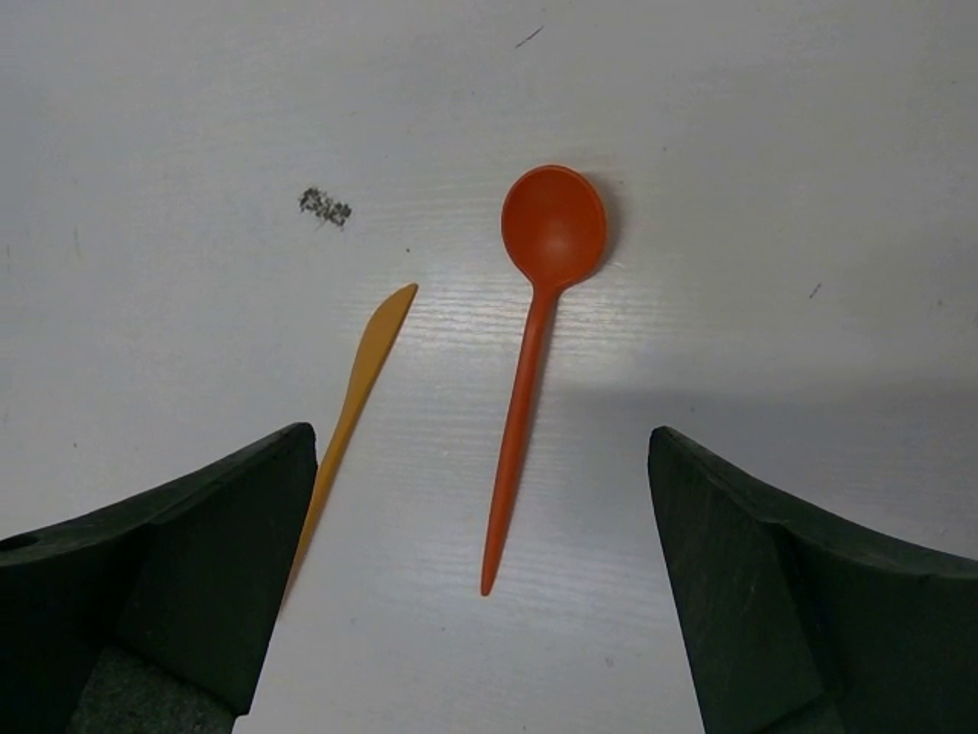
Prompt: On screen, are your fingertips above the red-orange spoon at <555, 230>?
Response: no

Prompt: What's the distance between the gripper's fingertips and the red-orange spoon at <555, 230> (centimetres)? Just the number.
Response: 10.4

